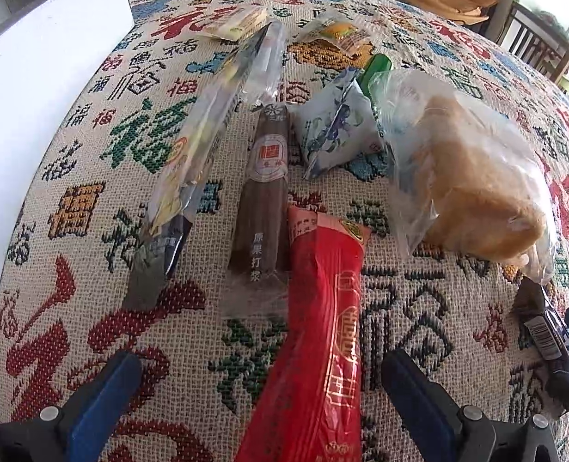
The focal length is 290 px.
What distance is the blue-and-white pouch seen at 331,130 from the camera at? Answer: 0.126 m.
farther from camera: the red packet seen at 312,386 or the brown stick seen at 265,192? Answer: The brown stick, it's more distant.
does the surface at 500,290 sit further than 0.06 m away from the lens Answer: Yes
